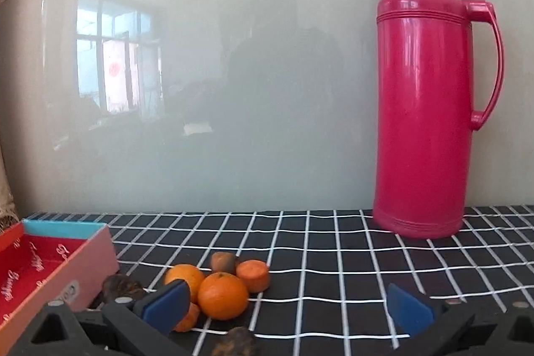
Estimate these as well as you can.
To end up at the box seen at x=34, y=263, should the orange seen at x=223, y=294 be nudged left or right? left
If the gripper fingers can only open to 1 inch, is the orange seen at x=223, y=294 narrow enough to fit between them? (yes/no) no
